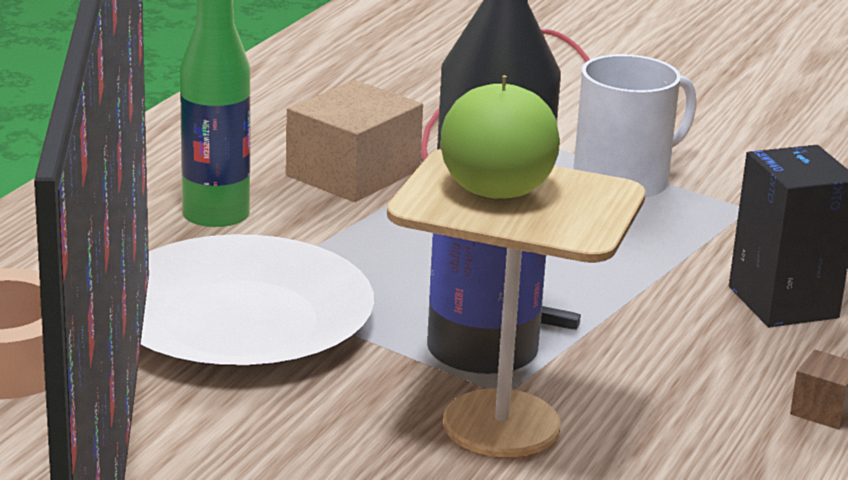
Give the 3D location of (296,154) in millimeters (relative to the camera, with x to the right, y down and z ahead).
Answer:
(-116, -78, 1737)

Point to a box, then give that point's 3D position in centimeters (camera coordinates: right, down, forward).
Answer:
[353, 140], at (-6.3, -8.8, 168.6)

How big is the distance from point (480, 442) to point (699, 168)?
1.802ft

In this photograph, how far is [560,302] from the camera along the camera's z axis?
5.126 ft

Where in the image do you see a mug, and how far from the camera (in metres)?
[631,119], 1.707 metres

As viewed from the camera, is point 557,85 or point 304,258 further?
point 304,258

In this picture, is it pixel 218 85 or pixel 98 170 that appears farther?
pixel 218 85

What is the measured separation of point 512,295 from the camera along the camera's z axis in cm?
133.5

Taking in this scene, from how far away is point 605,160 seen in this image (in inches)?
68.15

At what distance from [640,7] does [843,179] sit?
74.1 centimetres

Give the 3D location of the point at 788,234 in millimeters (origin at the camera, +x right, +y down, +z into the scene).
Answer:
(288, -4, 1503)

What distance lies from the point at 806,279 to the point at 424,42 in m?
0.673

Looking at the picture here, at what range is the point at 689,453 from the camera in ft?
4.496

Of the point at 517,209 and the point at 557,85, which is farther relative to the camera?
the point at 557,85

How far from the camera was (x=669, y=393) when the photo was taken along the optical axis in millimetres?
1443

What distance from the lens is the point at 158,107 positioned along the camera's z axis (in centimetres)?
188.4

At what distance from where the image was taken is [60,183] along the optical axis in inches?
29.82

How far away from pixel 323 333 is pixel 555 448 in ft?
0.724

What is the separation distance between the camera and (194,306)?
59.88 inches
